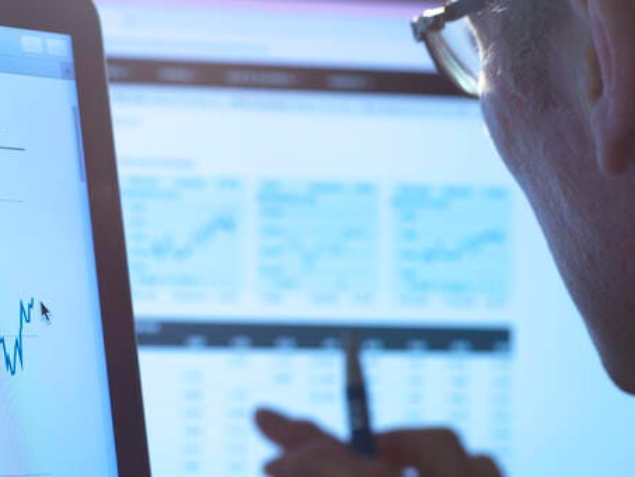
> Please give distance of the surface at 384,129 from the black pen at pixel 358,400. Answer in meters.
About 0.349 m
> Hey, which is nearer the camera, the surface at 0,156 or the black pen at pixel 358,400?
The surface at 0,156
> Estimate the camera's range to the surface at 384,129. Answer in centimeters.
About 134.4 cm
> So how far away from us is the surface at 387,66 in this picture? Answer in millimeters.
About 1352 mm
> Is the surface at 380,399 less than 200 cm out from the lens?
Yes
